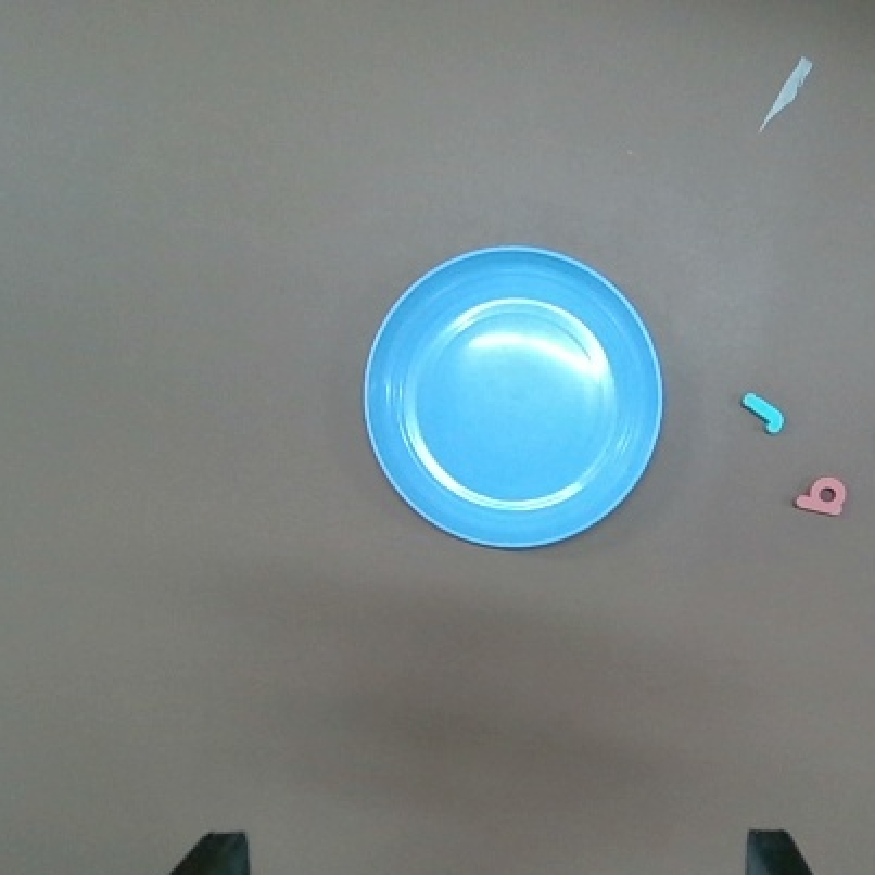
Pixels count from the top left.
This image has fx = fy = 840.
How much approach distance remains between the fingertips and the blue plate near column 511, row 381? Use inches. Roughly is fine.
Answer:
I'd say 17 inches.
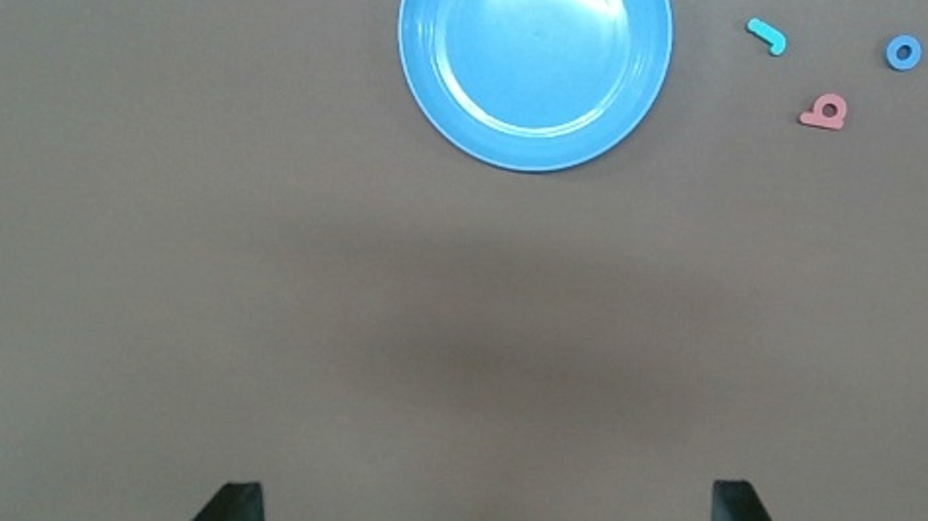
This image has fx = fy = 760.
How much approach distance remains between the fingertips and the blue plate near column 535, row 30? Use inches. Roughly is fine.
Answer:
I'd say 16 inches.
